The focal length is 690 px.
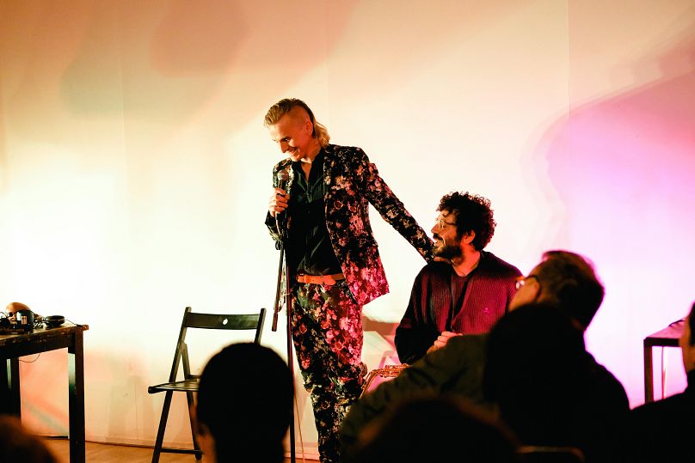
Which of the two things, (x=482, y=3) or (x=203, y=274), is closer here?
(x=482, y=3)

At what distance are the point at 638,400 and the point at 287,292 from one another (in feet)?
5.73

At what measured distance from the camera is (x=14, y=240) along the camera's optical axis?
14.6 ft

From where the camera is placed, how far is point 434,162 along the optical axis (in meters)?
3.51

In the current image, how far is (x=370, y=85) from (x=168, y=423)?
2.32 metres

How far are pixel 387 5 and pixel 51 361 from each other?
303 centimetres

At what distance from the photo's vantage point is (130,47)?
4.13 m

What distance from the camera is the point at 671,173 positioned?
3.11m

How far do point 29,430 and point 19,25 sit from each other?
13.2 feet

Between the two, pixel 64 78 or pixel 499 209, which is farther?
pixel 64 78

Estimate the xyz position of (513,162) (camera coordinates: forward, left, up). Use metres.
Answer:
(3.36, -0.80, 0.33)

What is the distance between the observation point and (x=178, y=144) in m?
4.04

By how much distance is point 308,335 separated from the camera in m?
2.98

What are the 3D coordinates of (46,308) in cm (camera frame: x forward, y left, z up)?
(437, 190, -49)

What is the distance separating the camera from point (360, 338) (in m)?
3.00

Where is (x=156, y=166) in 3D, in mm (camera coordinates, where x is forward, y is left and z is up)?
(4086, 1125, 386)

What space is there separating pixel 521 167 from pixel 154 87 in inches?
86.0

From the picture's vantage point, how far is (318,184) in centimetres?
294

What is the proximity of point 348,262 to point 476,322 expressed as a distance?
0.57 meters

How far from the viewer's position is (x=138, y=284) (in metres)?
4.16

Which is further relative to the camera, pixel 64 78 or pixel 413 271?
pixel 64 78
